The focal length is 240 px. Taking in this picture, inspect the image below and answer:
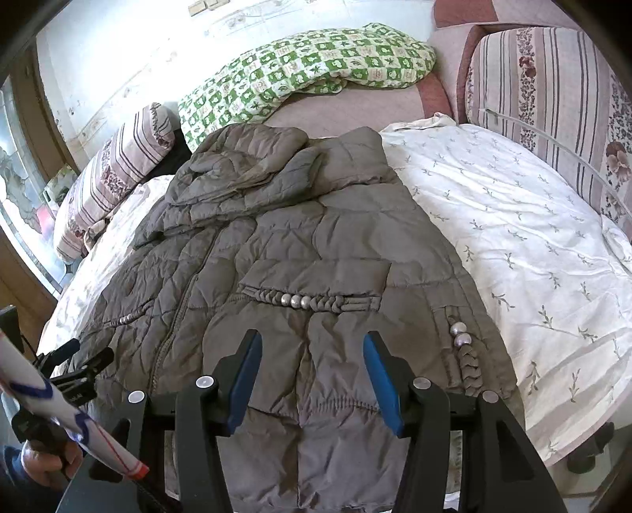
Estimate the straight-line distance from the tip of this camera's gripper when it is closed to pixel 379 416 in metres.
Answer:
0.06

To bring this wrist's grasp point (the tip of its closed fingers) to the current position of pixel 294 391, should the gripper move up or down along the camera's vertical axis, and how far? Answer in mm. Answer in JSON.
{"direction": "down", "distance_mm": 40}

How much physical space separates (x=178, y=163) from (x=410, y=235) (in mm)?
849

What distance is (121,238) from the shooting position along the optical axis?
0.57 metres

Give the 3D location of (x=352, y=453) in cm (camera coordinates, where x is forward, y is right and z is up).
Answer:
(10.2, 2.1, -9.6)

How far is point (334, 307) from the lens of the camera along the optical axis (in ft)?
0.60

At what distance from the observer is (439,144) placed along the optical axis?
1.356 ft

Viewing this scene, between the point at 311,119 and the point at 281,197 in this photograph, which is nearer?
the point at 281,197

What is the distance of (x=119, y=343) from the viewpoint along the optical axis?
0.22 m

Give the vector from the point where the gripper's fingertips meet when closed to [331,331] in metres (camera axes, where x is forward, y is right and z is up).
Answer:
(0.038, 0.013, -0.005)

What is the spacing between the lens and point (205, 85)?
20.07 inches

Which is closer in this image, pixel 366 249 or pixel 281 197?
pixel 366 249

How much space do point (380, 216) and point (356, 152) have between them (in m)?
0.17

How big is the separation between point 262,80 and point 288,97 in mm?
103

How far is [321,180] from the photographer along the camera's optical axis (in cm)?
31.8

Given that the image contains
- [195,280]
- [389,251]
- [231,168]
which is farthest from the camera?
[231,168]

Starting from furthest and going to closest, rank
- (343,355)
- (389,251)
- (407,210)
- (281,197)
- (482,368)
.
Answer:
(281,197)
(407,210)
(389,251)
(343,355)
(482,368)

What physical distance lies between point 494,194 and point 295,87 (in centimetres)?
48.7

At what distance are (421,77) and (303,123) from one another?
0.36 metres

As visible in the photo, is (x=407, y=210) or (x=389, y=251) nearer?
(x=389, y=251)

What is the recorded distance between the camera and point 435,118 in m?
0.49

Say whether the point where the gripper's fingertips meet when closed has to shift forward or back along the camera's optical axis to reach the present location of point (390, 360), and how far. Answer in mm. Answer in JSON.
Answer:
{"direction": "back", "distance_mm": 41}

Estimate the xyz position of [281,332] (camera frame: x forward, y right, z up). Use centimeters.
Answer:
(17.8, -2.3, -4.5)

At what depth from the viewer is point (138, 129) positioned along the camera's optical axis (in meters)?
0.56

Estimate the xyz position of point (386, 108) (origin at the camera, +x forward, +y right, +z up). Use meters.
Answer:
(0.523, 0.201, 0.441)

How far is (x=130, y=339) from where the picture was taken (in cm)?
22.0

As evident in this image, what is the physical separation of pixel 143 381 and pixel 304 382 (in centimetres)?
15.7
